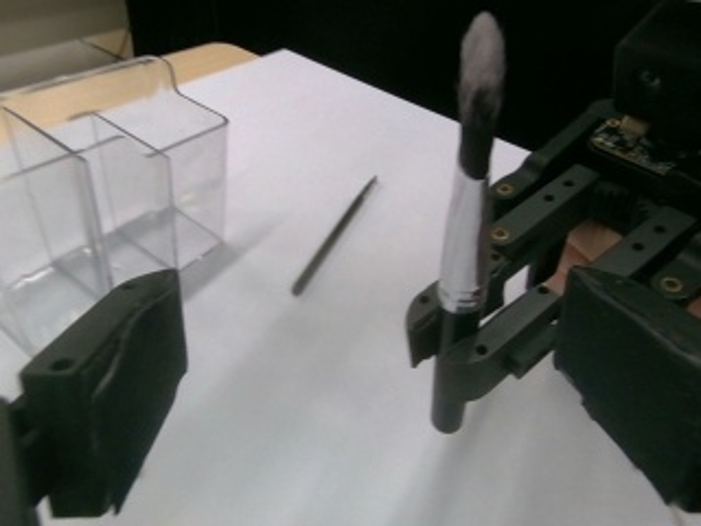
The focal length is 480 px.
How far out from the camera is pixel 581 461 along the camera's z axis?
9.43 inches

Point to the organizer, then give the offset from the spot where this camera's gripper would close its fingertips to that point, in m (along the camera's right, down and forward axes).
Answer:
[58, 183], offset (-0.116, -0.038, 0.063)

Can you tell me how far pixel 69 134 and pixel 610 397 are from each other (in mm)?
256

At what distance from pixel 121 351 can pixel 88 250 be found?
0.536 ft

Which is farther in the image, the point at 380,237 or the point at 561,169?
the point at 380,237

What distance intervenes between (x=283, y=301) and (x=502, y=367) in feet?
0.537

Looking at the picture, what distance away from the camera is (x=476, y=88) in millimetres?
77

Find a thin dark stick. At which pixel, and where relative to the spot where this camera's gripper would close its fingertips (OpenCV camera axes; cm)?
[331,237], offset (-1.6, -2.5, 20.9)

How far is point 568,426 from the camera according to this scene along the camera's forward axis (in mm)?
253

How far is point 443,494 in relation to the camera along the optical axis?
0.699 feet

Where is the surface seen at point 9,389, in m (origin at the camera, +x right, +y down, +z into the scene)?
(-0.154, 0.057, 0.205)

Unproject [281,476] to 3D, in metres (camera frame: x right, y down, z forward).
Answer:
(-0.030, 0.092, 0.204)

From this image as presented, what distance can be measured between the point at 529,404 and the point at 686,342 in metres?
0.211

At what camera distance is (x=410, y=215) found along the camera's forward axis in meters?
0.363

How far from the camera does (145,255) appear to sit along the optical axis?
24.3cm

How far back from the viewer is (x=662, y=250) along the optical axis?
0.476 feet

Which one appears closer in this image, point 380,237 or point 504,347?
point 504,347

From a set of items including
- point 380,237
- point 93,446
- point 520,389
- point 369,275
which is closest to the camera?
point 93,446

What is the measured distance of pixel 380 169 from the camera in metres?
0.403
